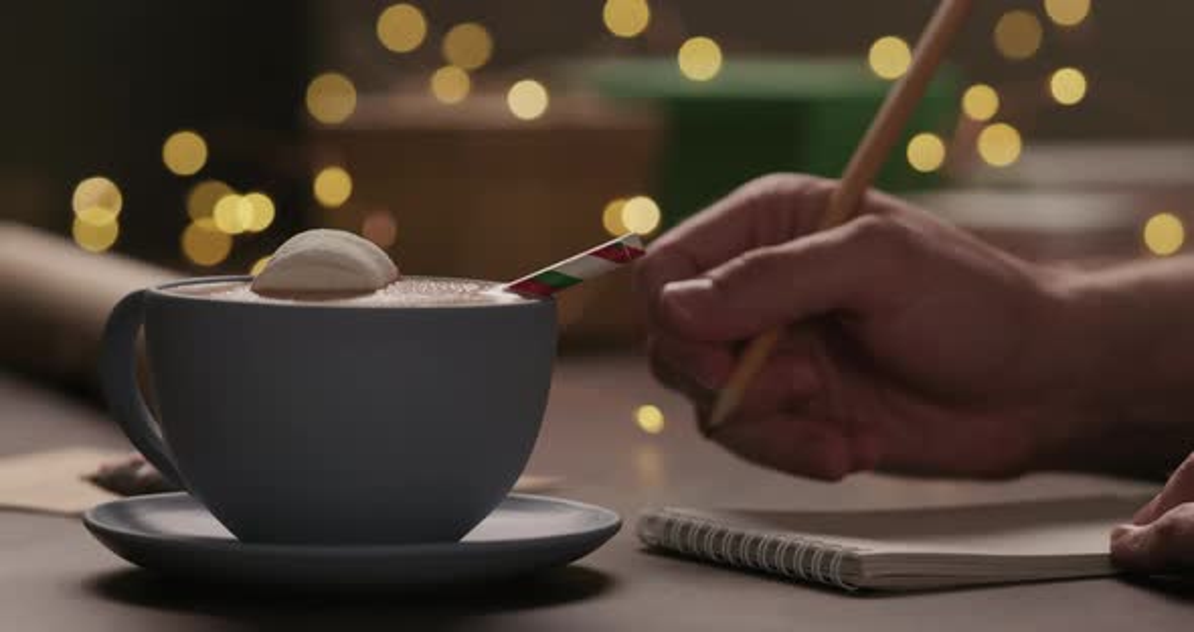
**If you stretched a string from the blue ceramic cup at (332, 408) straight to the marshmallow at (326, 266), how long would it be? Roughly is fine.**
Estimated: 5 centimetres.

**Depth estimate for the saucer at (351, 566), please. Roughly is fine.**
It's about 88 centimetres away.

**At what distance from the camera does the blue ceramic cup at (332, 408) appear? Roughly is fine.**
Looks like 87 centimetres.

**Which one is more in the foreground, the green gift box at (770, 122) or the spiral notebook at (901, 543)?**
The spiral notebook is in front.

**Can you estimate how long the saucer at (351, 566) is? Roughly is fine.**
Estimated 15 centimetres.

